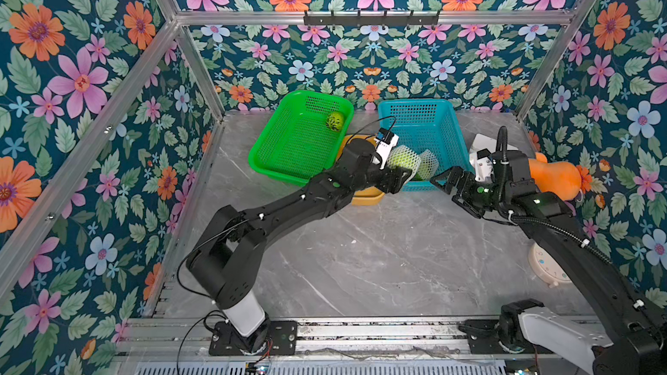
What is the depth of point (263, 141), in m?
1.030
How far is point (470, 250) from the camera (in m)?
0.893
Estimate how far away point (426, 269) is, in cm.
86.0
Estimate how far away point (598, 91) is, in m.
0.884
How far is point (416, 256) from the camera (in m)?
0.881
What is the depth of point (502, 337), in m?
0.720
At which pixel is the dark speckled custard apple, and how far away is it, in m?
(334, 121), 1.111 m
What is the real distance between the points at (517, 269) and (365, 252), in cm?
41.5
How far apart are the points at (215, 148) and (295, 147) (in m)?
0.299
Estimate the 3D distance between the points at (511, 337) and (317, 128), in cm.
82.8
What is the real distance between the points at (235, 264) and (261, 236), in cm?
5.0
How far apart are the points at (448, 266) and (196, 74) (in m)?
1.011
